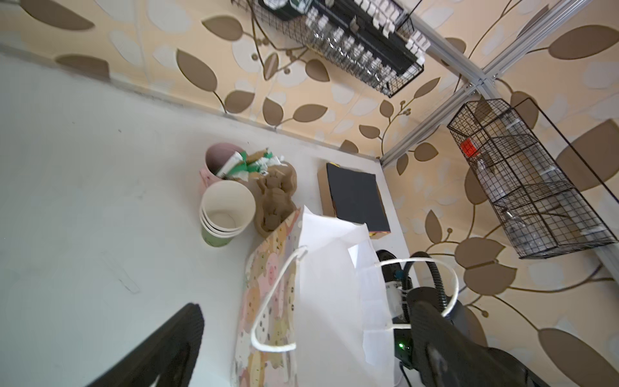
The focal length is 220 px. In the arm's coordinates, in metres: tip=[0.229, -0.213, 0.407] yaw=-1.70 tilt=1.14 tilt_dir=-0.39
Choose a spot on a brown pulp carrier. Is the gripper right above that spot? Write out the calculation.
Brown pulp carrier: at (276, 197)
Going straight down, the gripper lands at: (195, 347)
Error right in the image ≈ 0.100 m
Error up in the image ≈ 0.282 m
Image right, in the arm's axes = (cos(yaw), sin(yaw)) = (cos(-1.70), sin(-1.70)) = (-0.129, -0.992)
Image up, in the arm's axes = (-sin(yaw), cos(yaw)) = (0.992, -0.129)
Move = error right × image right + error up × image up = 0.100 × (-0.129, -0.992) + 0.282 × (0.992, -0.129) = (0.267, -0.136) m
Target = tip + move = (0.229, -0.213) + (0.267, -0.136) = (0.496, -0.349) m
Length of the move = √(0.267² + (-0.136)²) = 0.300 m
Lined up (within 0.02 m)? 0.300 ≥ 0.02, so no
